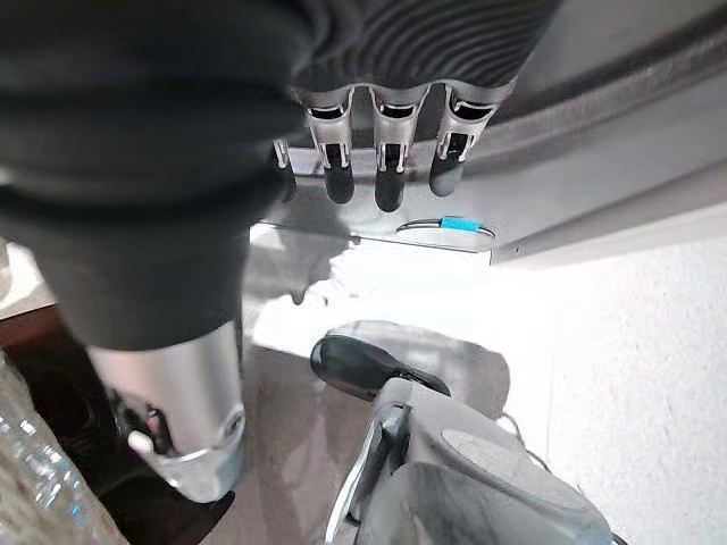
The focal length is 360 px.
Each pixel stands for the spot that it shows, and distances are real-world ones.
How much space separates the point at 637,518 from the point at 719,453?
15.2cm

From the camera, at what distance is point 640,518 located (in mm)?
508

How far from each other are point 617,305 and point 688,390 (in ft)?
0.514

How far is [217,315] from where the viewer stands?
0.073m

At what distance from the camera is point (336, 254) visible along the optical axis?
561 millimetres

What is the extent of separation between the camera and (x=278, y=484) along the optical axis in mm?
554

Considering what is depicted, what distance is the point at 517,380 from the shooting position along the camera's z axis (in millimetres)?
530

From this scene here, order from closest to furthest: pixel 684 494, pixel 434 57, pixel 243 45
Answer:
pixel 243 45, pixel 434 57, pixel 684 494

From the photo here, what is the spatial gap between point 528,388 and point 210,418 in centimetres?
54.5

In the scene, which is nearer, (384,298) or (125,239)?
(125,239)

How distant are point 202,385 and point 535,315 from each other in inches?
21.70

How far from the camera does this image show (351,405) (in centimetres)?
54.8

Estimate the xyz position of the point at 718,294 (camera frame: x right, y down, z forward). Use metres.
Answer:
(0.543, 0.007, 0.518)

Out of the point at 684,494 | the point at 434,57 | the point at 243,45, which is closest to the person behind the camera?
the point at 243,45

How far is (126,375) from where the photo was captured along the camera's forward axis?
7.3 centimetres

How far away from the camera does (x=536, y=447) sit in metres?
0.523

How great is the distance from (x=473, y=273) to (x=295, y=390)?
326 millimetres

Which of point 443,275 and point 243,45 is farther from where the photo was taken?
point 443,275

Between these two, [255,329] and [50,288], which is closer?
[50,288]

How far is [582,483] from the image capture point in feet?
1.689

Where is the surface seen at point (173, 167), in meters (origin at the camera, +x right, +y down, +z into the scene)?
(-0.025, -0.018, 0.053)

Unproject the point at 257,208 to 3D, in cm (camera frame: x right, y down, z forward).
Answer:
(-1.6, -1.5, 6.6)
